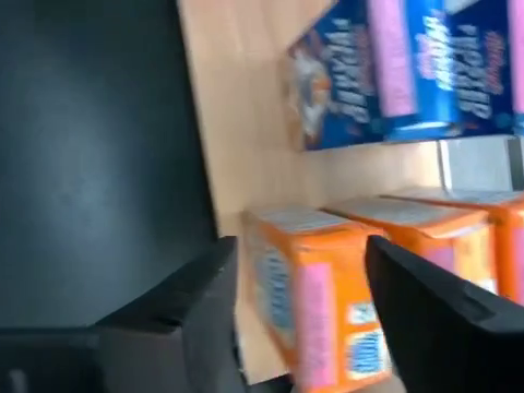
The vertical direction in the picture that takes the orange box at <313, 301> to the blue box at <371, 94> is up.
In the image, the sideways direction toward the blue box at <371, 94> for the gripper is right.
